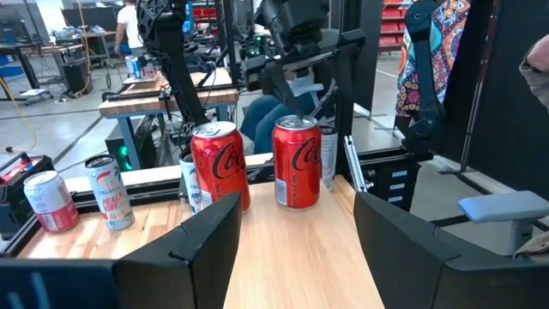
The red can at column 296, row 132: how wide in cm?
Answer: 6.2 centimetres.
